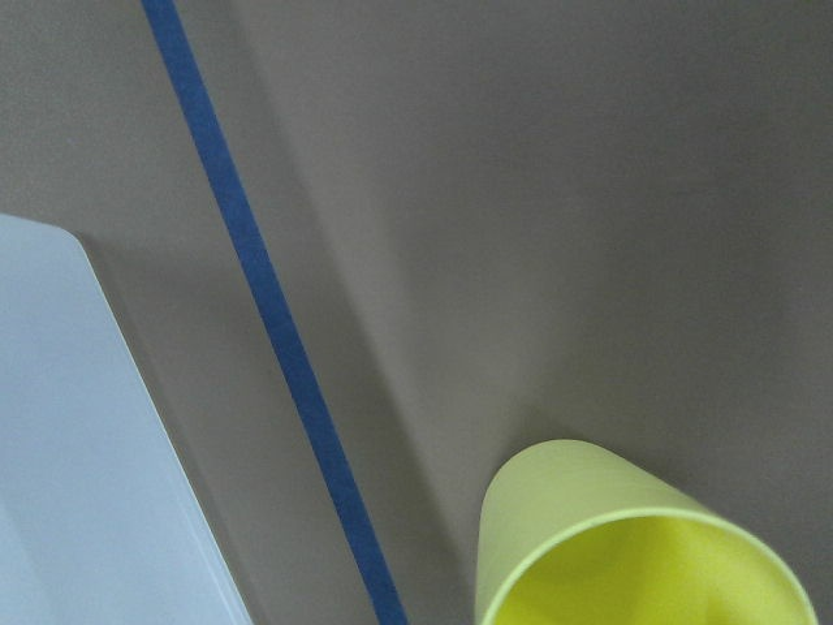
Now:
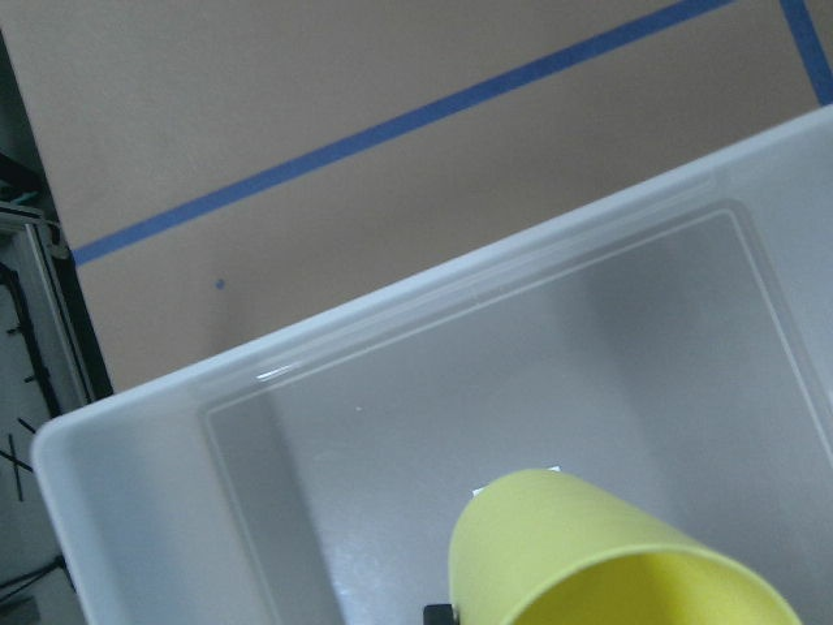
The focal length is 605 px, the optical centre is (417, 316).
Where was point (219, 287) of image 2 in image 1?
out of view
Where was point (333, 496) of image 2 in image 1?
out of view
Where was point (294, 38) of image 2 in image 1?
out of view
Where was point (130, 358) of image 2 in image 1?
out of view
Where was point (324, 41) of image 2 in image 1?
out of view
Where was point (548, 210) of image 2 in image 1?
out of view
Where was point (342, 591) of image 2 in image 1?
out of view
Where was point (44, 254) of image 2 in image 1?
out of view
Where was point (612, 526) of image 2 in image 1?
moved
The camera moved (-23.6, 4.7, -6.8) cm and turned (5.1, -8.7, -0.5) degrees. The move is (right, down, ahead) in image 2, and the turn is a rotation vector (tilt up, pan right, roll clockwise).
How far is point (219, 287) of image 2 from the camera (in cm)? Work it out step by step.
In image 1: out of view, so can't triangulate
Estimated depth ≈ 33.2 cm
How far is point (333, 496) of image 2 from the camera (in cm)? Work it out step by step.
In image 1: out of view, so can't triangulate
Estimated depth ≈ 32.1 cm
